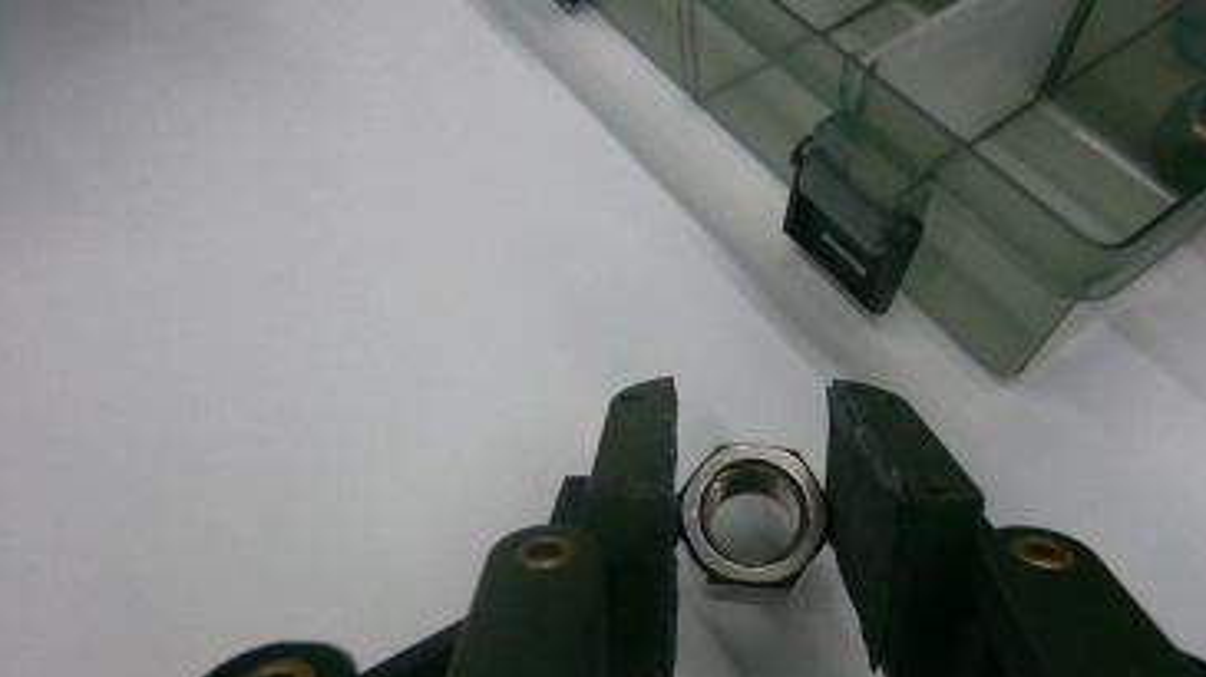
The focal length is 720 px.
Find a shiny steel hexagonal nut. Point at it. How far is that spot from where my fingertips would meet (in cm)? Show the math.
Where the fingertips would meet: pixel (749, 437), depth ≈ 11.2 cm
Shiny steel hexagonal nut: pixel (748, 470), depth ≈ 9.6 cm
Ahead = object depth − fingertip depth = 9.6 − 11.2 = -1.6 cm
Right of the fingertips ≈ -0.1 cm
Down from the fingertips ≈ 0.4 cm
Straight-line distance = √(ahead² + right² + down²) = √((-1.6)² + (-0.1)² + 0.4²) = 1.7 cm
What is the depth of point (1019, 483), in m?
0.125
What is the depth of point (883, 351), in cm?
13.8
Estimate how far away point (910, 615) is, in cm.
7.1
